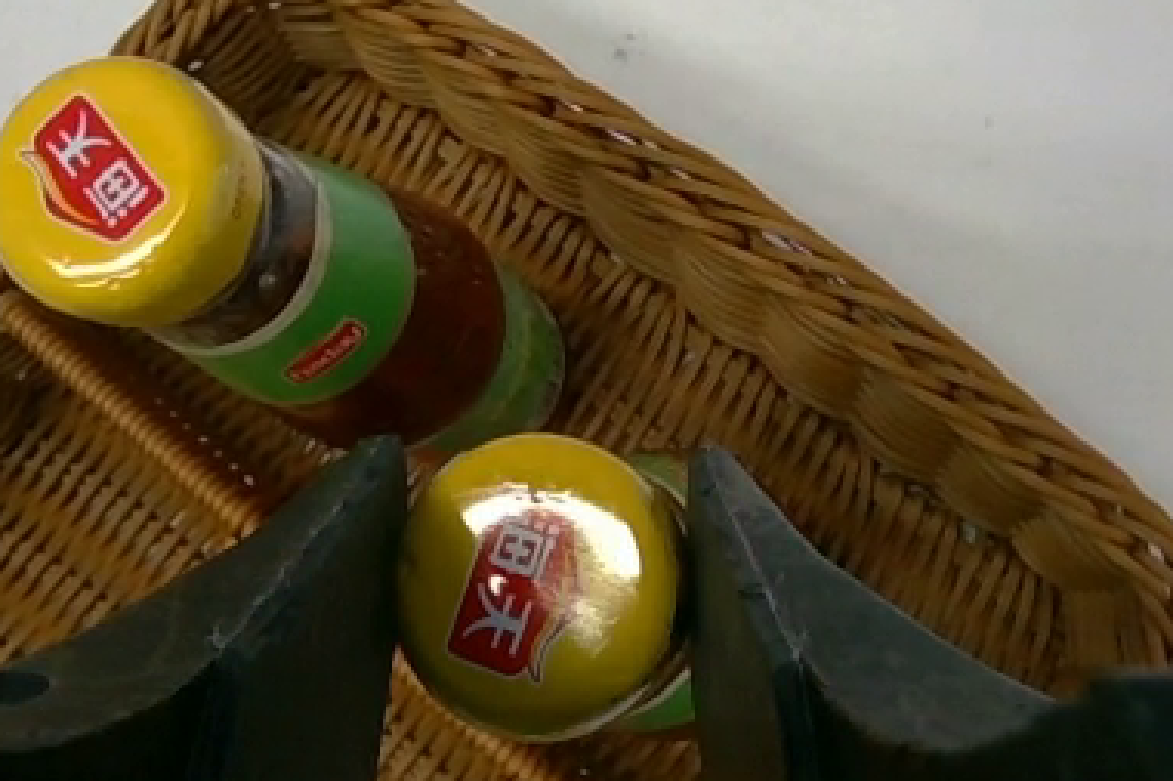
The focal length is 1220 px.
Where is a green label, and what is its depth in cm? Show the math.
Location: (328, 341)
Endpoints: (263, 401), (378, 193)
Size in pixels = √((378 - 263)² + (401 - 193)²) = 238 px
True size ≈ 3.8 cm
Depth = focal length × true size / size in pixels = 1220 × 3.8 / 238 = 19.5 cm
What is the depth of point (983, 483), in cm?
28.4
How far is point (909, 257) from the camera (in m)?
0.330
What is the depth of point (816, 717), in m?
0.070
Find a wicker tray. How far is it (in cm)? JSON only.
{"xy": [13, 467], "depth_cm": 33.7}
